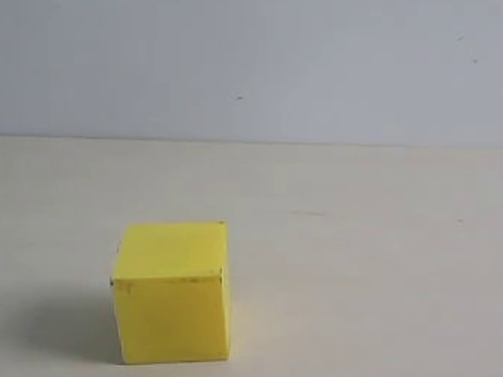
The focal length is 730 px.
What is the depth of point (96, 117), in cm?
64.9
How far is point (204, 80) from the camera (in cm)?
62.8
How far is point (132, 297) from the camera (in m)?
0.374
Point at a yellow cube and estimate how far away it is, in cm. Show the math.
Position in the image: (172, 291)
Endpoints: (168, 224), (172, 363)
Size in pixels = √((172 − 168)² + (363 − 224)²) = 139 px
True size ≈ 7.7 cm
Distance from the camera = focal length × true size / size in pixels = 730 × 7.7 / 139 = 40.4 cm
